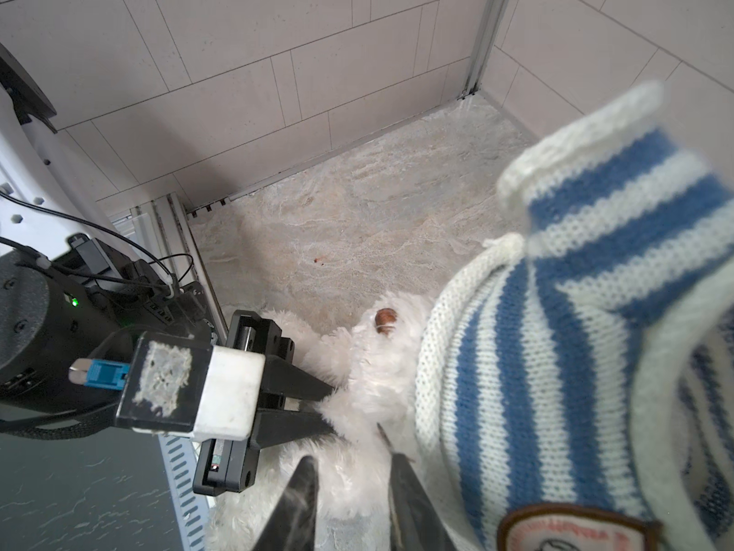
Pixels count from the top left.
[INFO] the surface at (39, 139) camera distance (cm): 28.6
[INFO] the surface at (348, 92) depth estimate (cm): 66.4
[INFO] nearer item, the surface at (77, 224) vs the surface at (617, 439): surface at (617, 439)
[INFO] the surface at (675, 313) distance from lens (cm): 7.3
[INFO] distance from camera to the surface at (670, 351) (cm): 7.4
